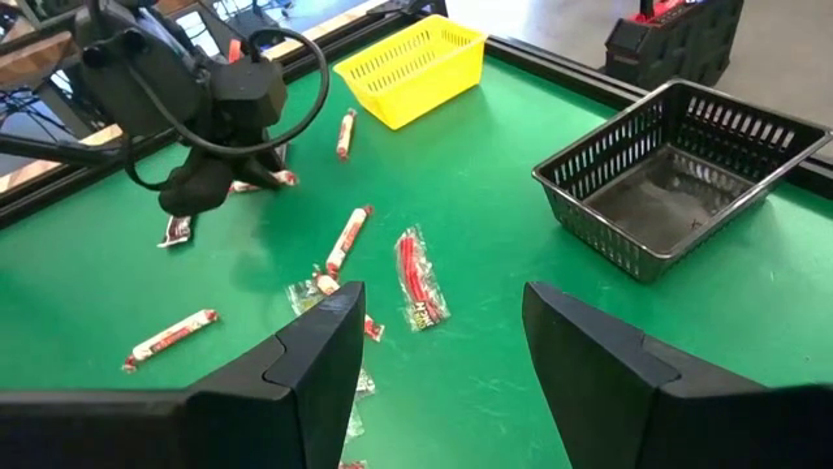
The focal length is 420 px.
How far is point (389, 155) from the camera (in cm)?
44.9
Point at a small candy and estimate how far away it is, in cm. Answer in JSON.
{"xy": [206, 317], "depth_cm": 34.7}
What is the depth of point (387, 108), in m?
0.449
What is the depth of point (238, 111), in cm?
34.9
